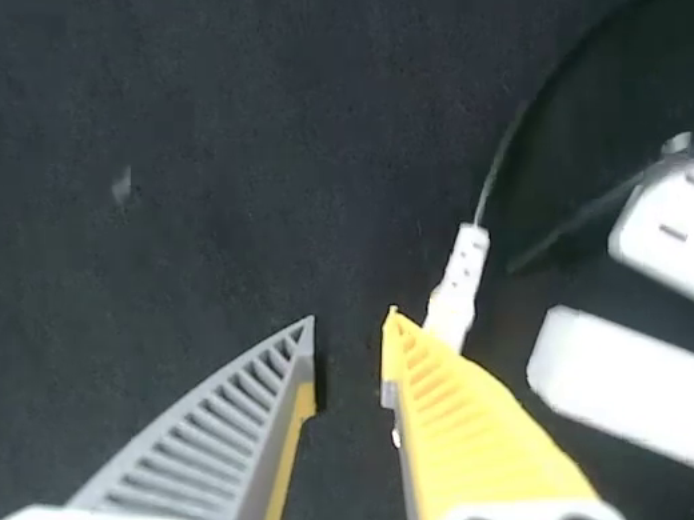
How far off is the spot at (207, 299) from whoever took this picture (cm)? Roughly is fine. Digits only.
17
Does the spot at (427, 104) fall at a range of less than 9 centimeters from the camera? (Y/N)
N
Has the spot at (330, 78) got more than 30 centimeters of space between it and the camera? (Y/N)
N
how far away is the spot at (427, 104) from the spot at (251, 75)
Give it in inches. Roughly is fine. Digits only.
2
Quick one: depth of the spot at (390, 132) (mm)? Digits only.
158
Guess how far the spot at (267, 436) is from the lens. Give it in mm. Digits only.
96
